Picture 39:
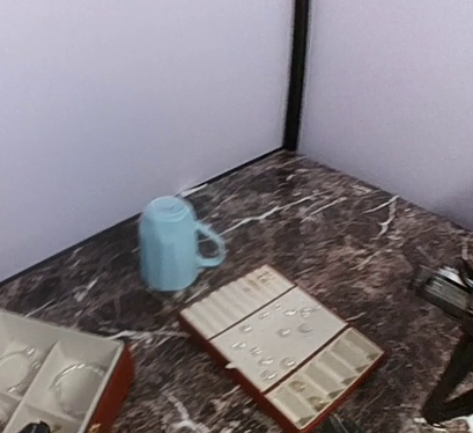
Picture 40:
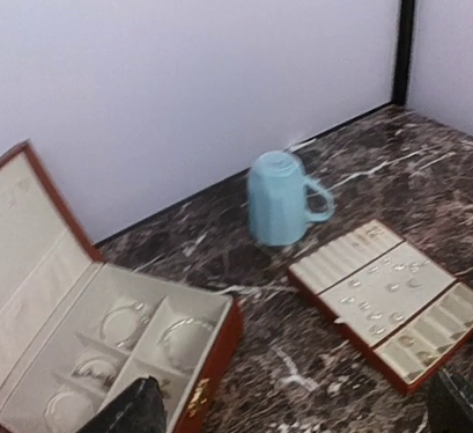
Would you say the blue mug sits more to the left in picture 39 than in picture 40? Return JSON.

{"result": "yes"}

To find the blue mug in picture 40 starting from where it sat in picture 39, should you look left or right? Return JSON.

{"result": "right"}

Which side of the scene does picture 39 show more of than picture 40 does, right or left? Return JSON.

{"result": "right"}

